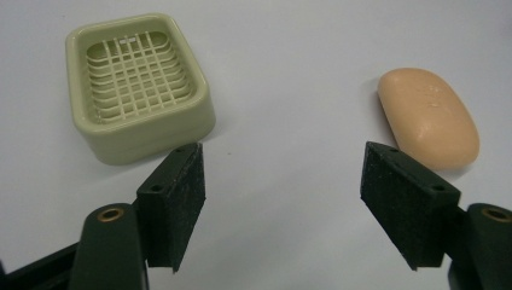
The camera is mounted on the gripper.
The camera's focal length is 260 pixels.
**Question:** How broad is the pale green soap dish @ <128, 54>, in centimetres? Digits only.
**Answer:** 8.3

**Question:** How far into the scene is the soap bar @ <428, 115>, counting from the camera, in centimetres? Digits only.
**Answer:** 17.6

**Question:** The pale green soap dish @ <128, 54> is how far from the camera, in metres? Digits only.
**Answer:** 0.217

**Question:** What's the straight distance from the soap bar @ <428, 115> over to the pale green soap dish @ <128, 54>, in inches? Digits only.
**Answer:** 9.2

